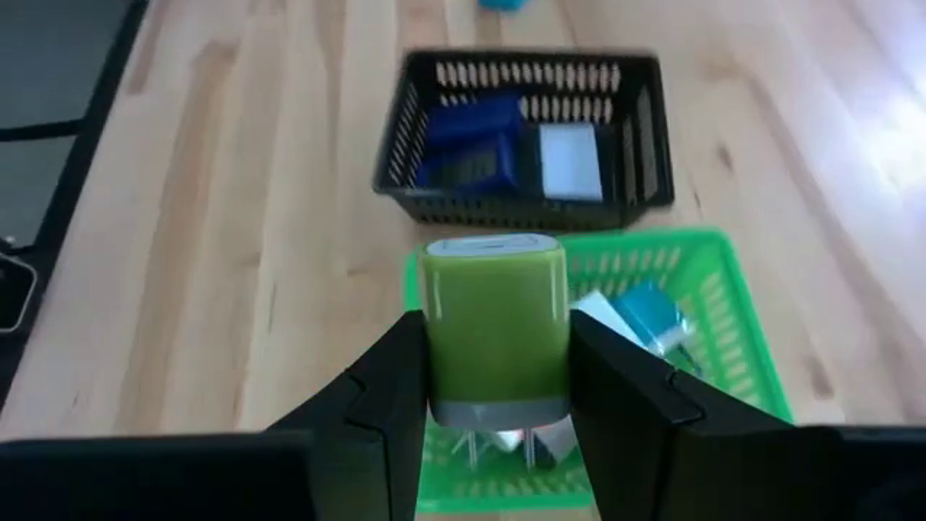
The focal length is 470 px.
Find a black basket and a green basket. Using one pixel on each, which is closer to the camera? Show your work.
Black basket: at (599, 89), depth ≈ 30.3 cm
Green basket: at (676, 258), depth ≈ 23.4 cm
Compare the depths: 23.4 < 30.3
Closer to the camera: green basket
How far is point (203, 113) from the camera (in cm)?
36.4
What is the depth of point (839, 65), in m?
0.335
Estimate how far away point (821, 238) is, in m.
0.275
